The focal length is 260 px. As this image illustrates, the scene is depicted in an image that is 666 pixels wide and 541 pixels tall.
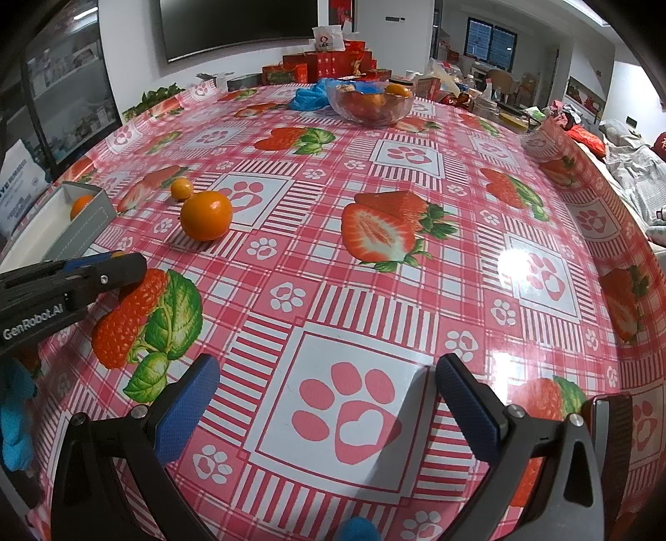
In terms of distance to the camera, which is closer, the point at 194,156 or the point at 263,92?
the point at 194,156

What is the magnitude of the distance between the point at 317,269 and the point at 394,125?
10.78 inches

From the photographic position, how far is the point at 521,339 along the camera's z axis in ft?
0.383

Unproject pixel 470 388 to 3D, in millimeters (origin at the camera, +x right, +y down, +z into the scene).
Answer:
(52, 38, 77)

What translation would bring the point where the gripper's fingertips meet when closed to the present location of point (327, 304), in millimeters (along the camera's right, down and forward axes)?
(0, -26, 3)

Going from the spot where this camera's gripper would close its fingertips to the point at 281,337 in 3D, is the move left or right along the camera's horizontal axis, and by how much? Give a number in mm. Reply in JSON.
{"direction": "left", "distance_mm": 23}

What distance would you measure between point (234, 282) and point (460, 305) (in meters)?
0.130

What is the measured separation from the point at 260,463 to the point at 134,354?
0.093 m

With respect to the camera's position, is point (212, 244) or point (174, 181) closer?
point (212, 244)

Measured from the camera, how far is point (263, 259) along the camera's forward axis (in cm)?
15.1

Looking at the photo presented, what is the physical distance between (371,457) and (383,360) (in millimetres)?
46

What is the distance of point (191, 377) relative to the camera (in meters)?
0.084

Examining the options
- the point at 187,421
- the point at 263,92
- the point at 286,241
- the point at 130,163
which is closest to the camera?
the point at 187,421

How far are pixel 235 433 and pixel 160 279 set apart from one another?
0.361 feet

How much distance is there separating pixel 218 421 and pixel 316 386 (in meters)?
0.049

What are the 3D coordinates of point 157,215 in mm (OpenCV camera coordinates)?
(-149, -61, 184)

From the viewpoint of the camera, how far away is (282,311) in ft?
0.427

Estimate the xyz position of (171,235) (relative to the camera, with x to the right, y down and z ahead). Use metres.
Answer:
(-0.119, -0.038, 0.167)

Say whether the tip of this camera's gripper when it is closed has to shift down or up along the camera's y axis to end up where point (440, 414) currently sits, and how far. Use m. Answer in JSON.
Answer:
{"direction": "down", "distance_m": 0.023}

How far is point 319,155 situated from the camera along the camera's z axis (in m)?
0.229

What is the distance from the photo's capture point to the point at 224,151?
245mm

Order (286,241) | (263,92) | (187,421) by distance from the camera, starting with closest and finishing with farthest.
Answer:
(187,421) < (286,241) < (263,92)

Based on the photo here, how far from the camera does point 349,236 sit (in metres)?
0.161

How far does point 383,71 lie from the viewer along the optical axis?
6.837ft

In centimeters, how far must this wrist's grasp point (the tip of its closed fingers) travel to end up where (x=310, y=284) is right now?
4.0

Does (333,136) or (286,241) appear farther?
(333,136)

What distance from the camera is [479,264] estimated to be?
14.9 cm
